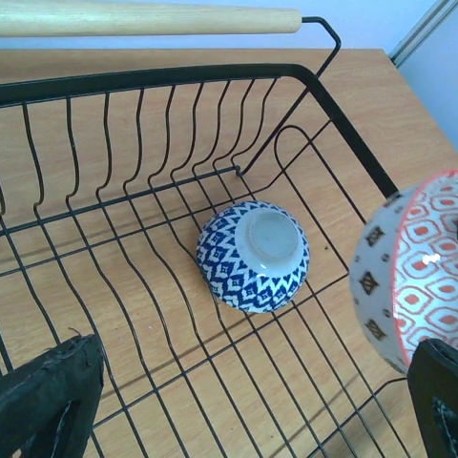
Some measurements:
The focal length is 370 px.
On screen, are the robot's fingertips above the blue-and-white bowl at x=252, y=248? No
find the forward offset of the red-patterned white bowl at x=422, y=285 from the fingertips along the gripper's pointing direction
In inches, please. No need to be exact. Around 5in
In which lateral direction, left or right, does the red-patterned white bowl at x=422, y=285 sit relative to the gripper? Right
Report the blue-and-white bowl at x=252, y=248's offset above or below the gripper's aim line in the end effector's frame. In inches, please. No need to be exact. 4in down
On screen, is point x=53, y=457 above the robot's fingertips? No
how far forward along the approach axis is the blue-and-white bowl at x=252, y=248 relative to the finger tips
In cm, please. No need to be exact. Around 22cm
